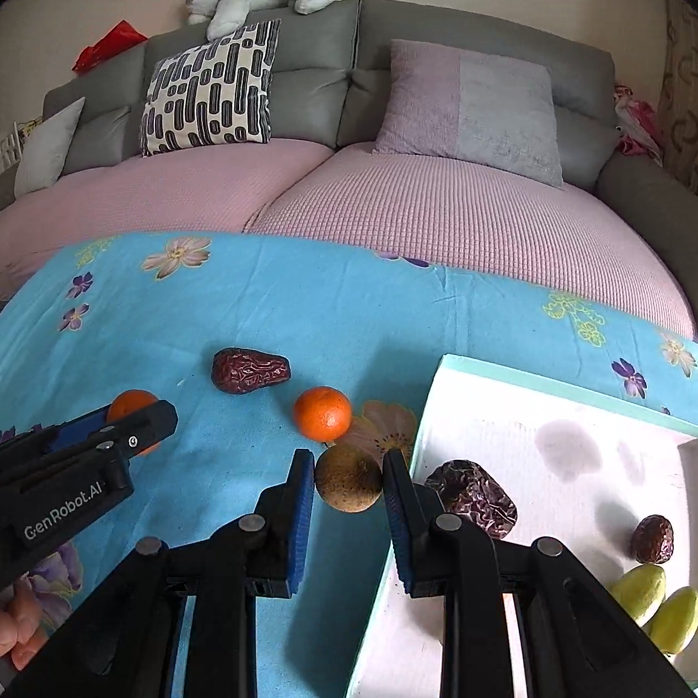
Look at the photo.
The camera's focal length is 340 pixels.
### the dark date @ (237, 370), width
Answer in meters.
0.028

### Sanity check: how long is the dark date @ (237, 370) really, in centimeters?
5.5

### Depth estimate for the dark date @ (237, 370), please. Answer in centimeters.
21.7

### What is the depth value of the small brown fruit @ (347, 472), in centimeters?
11.4

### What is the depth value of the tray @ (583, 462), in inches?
7.5

